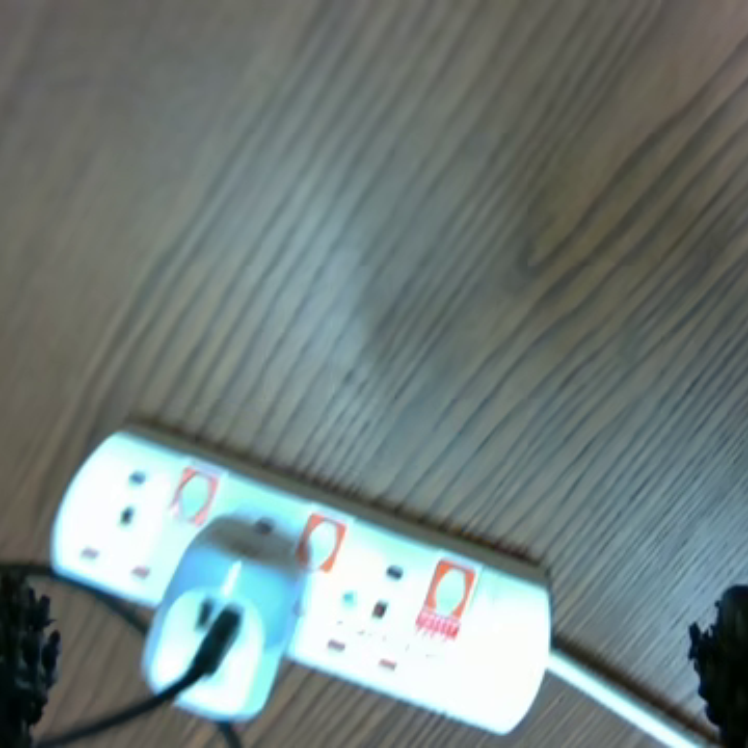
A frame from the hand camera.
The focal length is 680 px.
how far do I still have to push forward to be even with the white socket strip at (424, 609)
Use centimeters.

Approximately 13.2 cm.

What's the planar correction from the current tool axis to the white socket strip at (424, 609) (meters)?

Move the gripper 0.013 m right and 0.126 m down.

